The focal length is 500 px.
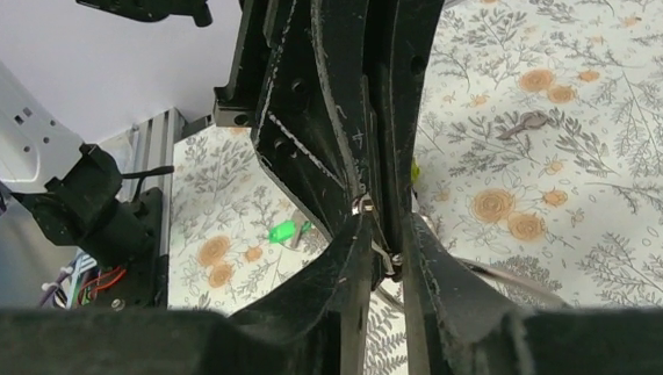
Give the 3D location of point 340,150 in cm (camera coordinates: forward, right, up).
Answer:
(17.7, 0.4, 1.3)

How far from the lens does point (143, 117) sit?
85.9 centimetres

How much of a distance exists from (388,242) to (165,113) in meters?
0.745

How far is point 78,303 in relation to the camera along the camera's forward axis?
598 millimetres

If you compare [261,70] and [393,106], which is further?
[261,70]

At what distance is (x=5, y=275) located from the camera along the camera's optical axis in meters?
0.705

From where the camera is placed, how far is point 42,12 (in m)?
0.725

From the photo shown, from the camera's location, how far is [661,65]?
475 millimetres

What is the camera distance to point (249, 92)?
21.5 centimetres

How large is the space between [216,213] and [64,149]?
0.174m

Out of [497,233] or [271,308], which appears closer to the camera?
[271,308]

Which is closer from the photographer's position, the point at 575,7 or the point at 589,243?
the point at 589,243

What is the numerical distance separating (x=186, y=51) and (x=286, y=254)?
1.435ft

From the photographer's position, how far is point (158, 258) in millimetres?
596

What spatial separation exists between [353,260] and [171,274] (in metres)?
0.503

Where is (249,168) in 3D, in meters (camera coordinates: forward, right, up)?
(0.646, -0.102, 0.024)

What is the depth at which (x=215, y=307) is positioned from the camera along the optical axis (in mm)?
509

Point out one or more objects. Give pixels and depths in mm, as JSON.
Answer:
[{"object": "green key", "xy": [289, 232], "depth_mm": 534}]
